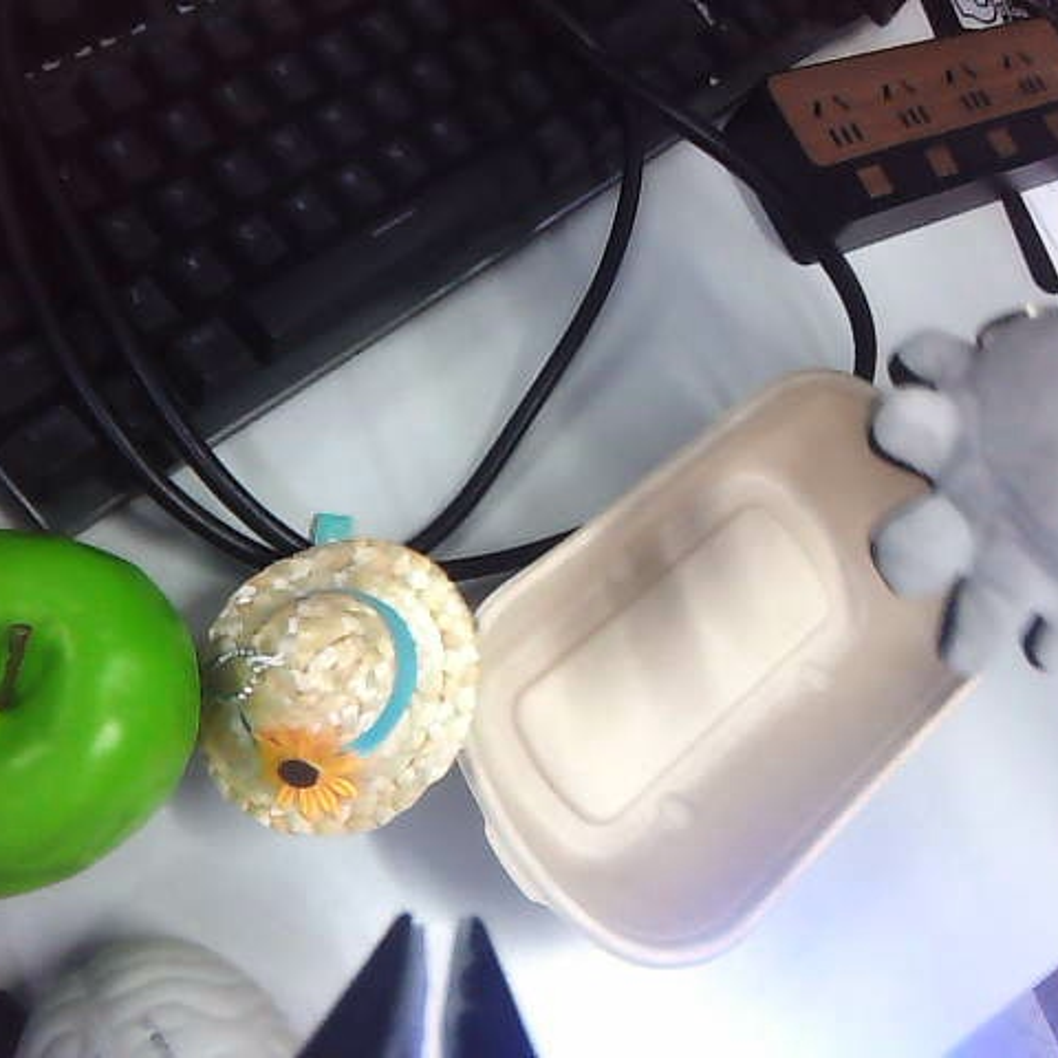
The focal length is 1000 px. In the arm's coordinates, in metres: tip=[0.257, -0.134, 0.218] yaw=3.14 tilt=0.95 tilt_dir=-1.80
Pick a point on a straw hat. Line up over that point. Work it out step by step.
Straw hat: pixel (344, 655)
Spot straight below the gripper: (267, 953)
Offset right in the image: about 0.004 m
Offset up in the image: about 0.063 m
Image right, in the arm's axes = (cos(yaw), sin(yaw)) = (cos(3.14), sin(3.14)) = (-1.000, 0.002)
Image up, in the arm's axes = (-sin(yaw), cos(yaw)) = (-0.002, -1.000)
Move = offset right * image right + offset up * image up = 0.004 * (-1.000, 0.002) + 0.063 * (-0.002, -1.000) = (-0.004, -0.063) m
Goal = tip + move = (0.257, -0.134) + (-0.004, -0.063) = (0.253, -0.197) m
Distance to move = sqrt((-0.004)^2 + (-0.063)^2) = 0.063 m
Lined up before the move (within 0.02 m)? 0.063 >= 0.02, so no
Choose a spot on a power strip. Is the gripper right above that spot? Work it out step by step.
Power strip: pixel (893, 142)
Spot straight below the gripper: (267, 953)
Offset right in the image: about 0.210 m
Offset up in the image: about 0.315 m
Image right, in the arm's axes = (cos(yaw), sin(yaw)) = (cos(3.14), sin(3.14)) = (-1.000, 0.002)
Image up, in the arm's axes = (-sin(yaw), cos(yaw)) = (-0.002, -1.000)
Move = offset right * image right + offset up * image up = 0.210 * (-1.000, 0.002) + 0.315 * (-0.002, -1.000) = (-0.211, -0.315) m
Goal = tip + move = (0.257, -0.134) + (-0.211, -0.315) = (0.046, -0.449) m
Distance to move = sqrt((-0.211)^2 + (-0.315)^2) = 0.379 m
Lined up (within 0.02 m)? 0.379 >= 0.02, so no
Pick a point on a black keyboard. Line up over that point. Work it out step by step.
Black keyboard: pixel (289, 170)
Spot straight below the gripper: (267, 953)
Offset right in the image: about -0.025 m (as if seen from straight overhead; perspective puts the point's pixel right of the landing spot)
Offset up in the image: about 0.214 m
Image right, in the arm's axes = (cos(yaw), sin(yaw)) = (cos(3.14), sin(3.14)) = (-1.000, 0.002)
Image up, in the arm's axes = (-sin(yaw), cos(yaw)) = (-0.002, -1.000)
Move = offset right * image right + offset up * image up = -0.025 * (-1.000, 0.002) + 0.214 * (-0.002, -1.000) = (0.025, -0.214) m
Goal = tip + move = (0.257, -0.134) + (0.025, -0.214) = (0.282, -0.348) m
Distance to move = sqrt(0.025^2 + (-0.214)^2) = 0.215 m
Lined up before the move (within 0.02 m)? 0.215 >= 0.02, so no
